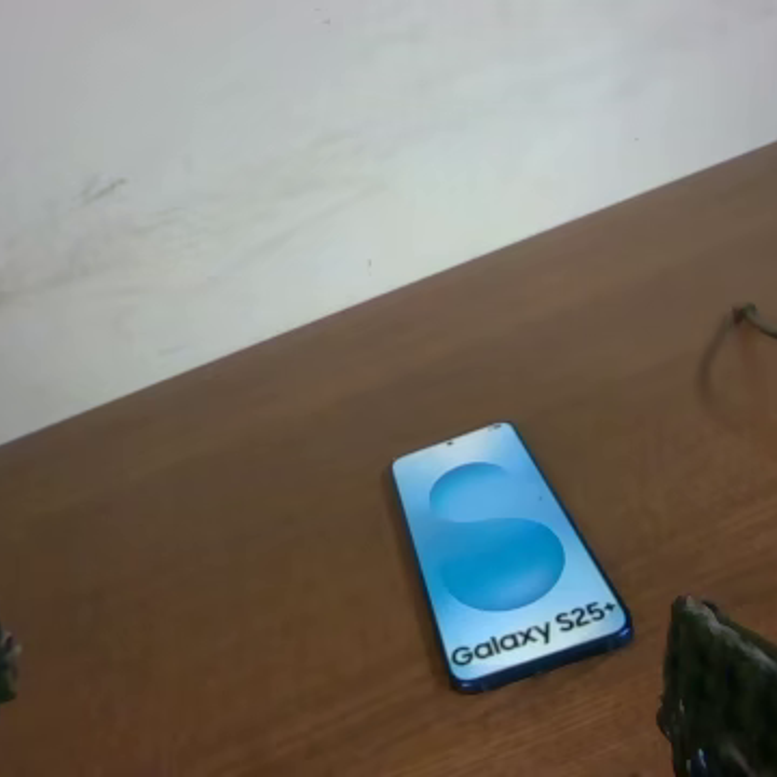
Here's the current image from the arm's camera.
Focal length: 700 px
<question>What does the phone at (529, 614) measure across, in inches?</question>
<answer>2.9</answer>
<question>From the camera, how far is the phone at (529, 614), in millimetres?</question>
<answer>290</answer>
